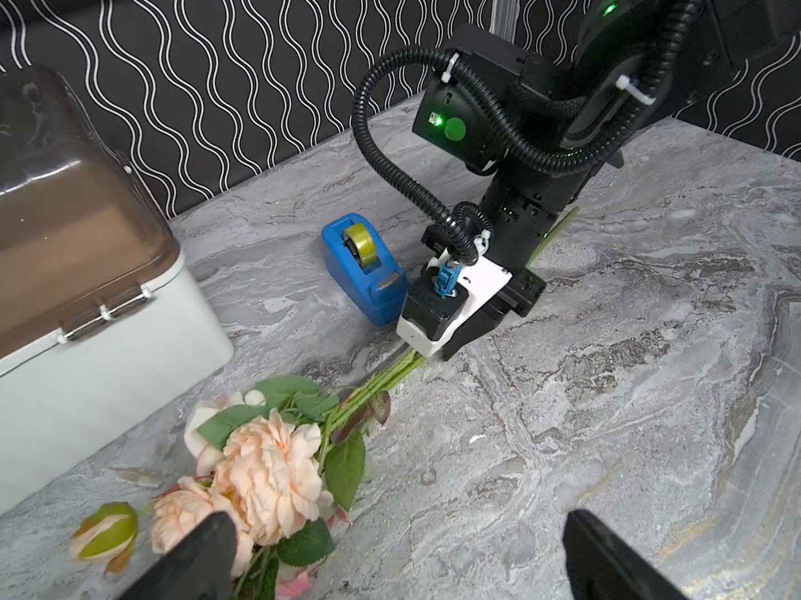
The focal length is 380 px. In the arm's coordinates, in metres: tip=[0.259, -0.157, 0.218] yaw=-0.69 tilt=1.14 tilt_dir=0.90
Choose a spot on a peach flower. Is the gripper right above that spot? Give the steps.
Peach flower: pixel (267, 475)
Where the gripper would land: (421, 583)
Gap right in the image ≈ -0.085 m
Gap up in the image ≈ 0.043 m
Image right, in the arm's axes = (cos(yaw), sin(yaw)) = (cos(-0.69), sin(-0.69)) = (0.771, -0.637)
Image up, in the arm's axes = (-sin(yaw), cos(yaw)) = (0.637, 0.771)
Move = gap right × image right + gap up × image up = -0.085 × (0.771, -0.637) + 0.043 × (0.637, 0.771) = (-0.038, 0.087) m
Goal = tip + move = (0.259, -0.157) + (-0.038, 0.087) = (0.221, -0.070) m
Length of the move = √((-0.038)² + 0.087²) = 0.095 m
Lined up (within 0.02 m)? 0.095 ≥ 0.02, so no
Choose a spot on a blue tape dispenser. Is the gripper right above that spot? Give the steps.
Blue tape dispenser: pixel (364, 269)
Where the gripper would land: (421, 583)
Gap right in the image ≈ -0.048 m
Gap up in the image ≈ 0.240 m
Image right, in the arm's axes = (cos(yaw), sin(yaw)) = (cos(-0.69), sin(-0.69)) = (0.771, -0.637)
Image up, in the arm's axes = (-sin(yaw), cos(yaw)) = (0.637, 0.771)
Move = gap right × image right + gap up × image up = -0.048 × (0.771, -0.637) + 0.240 × (0.637, 0.771) = (0.116, 0.216) m
Goal = tip + move = (0.259, -0.157) + (0.116, 0.216) = (0.375, 0.059) m
Length of the move = √(0.116² + 0.216²) = 0.245 m
Lined up (within 0.02 m)? 0.245 ≥ 0.02, so no
